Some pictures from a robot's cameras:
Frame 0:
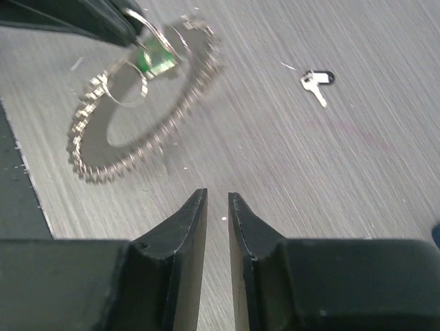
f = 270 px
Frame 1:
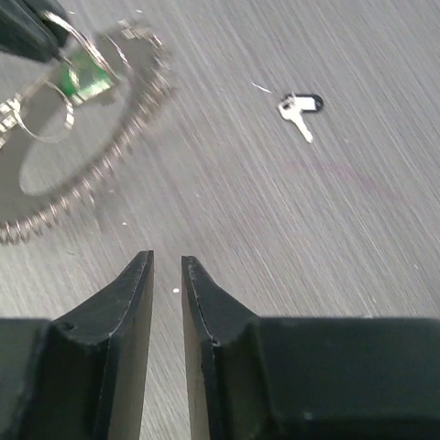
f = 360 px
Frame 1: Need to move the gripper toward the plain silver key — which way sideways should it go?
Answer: right
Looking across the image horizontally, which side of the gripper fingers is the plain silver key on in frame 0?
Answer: right
